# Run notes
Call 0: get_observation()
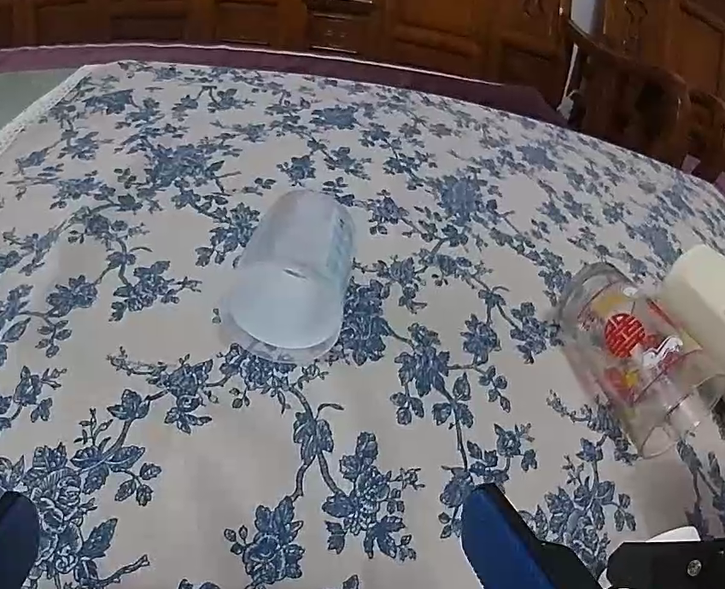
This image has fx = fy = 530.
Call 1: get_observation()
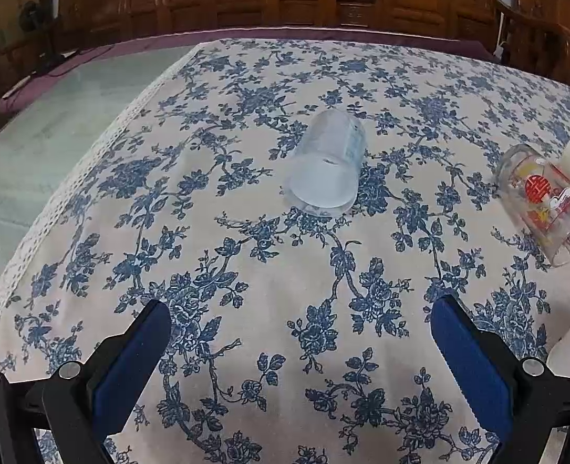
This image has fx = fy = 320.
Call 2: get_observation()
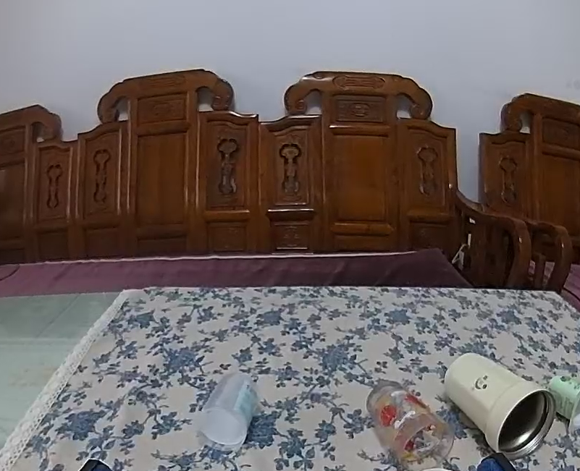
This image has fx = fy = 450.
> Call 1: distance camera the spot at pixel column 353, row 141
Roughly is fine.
10 inches
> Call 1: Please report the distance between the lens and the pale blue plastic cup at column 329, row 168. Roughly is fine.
9 inches
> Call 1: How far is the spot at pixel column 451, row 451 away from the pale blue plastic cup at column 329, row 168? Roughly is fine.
8 inches
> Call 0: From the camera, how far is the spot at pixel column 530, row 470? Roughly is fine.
9 inches
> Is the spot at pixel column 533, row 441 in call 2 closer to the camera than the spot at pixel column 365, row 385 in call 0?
nope
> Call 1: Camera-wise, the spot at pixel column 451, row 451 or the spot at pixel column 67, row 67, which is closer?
the spot at pixel column 451, row 451
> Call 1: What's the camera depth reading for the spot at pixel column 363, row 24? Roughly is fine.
41 inches
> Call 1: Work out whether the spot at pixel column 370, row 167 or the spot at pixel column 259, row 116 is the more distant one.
the spot at pixel column 259, row 116
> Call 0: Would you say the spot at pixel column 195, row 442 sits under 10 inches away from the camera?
yep
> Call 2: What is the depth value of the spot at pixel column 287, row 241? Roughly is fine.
61 inches
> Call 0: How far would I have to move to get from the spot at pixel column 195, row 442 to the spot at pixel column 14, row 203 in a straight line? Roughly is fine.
10 inches
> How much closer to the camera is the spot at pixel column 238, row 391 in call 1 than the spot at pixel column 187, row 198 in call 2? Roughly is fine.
55 inches
